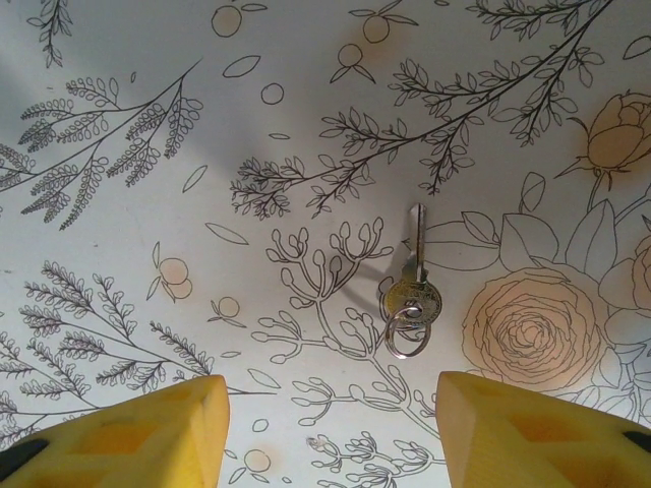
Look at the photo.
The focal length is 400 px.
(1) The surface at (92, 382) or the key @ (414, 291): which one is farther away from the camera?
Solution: That's the surface at (92, 382).
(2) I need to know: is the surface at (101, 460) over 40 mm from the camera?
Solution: Yes.
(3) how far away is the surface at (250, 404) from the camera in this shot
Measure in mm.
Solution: That's 127 mm.
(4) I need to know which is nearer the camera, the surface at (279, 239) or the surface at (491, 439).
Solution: The nearer one is the surface at (491, 439).
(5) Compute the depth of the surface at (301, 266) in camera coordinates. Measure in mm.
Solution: Approximately 117 mm.
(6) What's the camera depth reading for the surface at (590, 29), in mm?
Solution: Somewhere near 95 mm.
